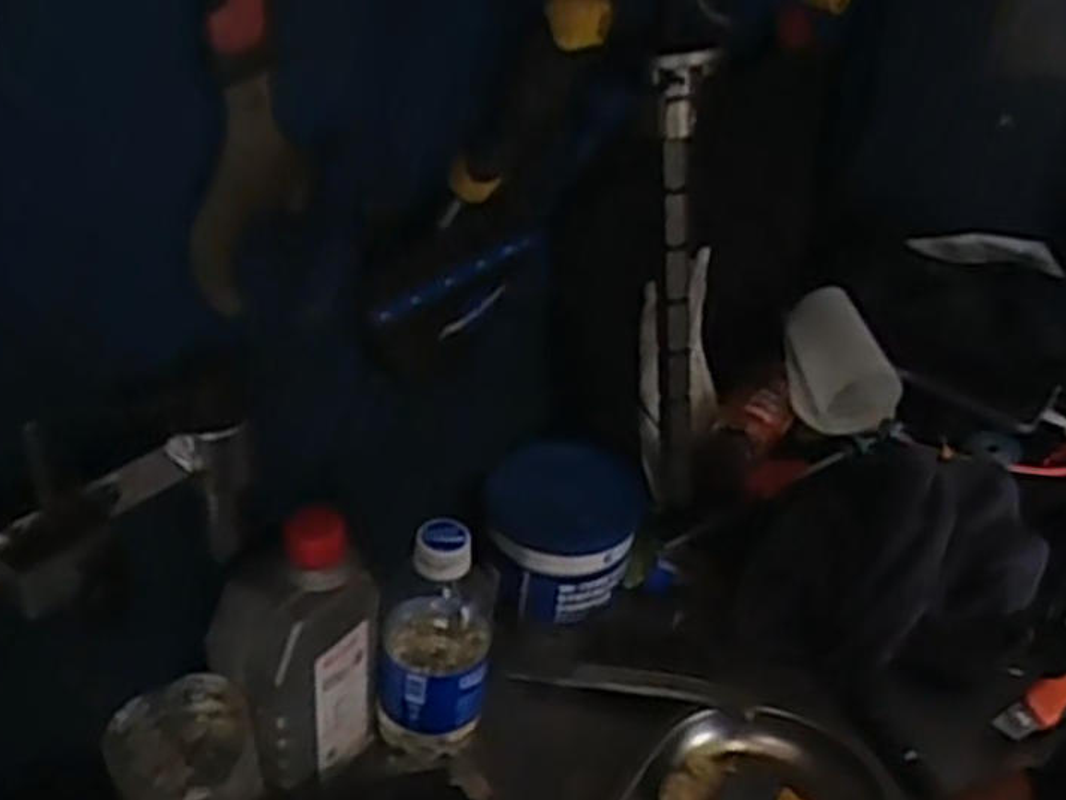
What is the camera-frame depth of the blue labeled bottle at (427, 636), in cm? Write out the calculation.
Opposite edges: (447, 517), (422, 754)
True size parallel to the image plane ≈ 13.5 cm
Size in pixels = √((447 − 422)² + (754 − 517)²) = 238 px
Focal length ≈ 1160 px
Distance = focal length × true size ÷ size in pixels = 1160 × 13.5 ÷ 238 = 65.8 cm
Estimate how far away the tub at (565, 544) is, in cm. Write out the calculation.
Opposite edges: (564, 441), (564, 624)
True size parallel to the image plane ≈ 12.1 cm
Size in pixels = 624 − 441 = 183 px
Distance = focal length × true size ÷ size in pixels = 1160 × 12.1 ÷ 183 = 76.7 cm
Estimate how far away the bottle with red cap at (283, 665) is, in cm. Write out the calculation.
Opposite edges: (297, 510), (296, 787)
True size parallel to the image plane ≈ 14.5 cm
Size in pixels = √((297 − 296)² + (787 − 510)²) = 277 px
Distance = focal length × true size ÷ size in pixels = 1160 × 14.5 ÷ 277 = 60.7 cm
